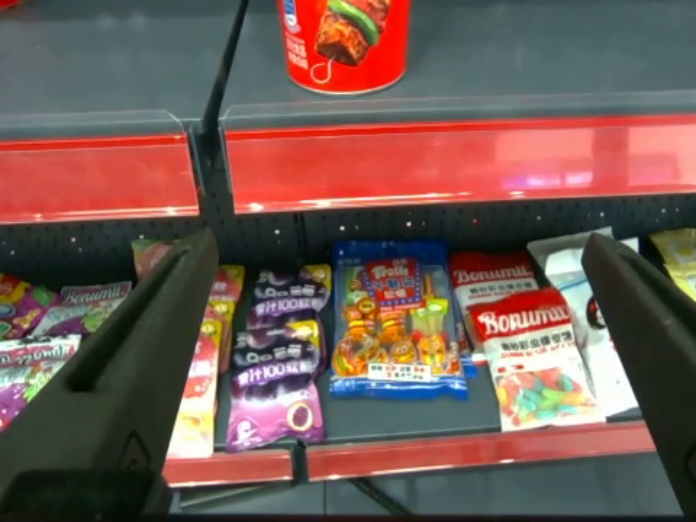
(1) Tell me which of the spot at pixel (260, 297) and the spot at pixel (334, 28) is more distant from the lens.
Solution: Farther: the spot at pixel (260, 297)
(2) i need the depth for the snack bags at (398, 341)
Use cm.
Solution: Estimated at 57.8 cm.
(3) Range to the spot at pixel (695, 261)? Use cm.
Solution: About 66.4 cm from the camera.
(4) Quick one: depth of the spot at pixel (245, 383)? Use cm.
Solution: 56.1 cm, roughly.
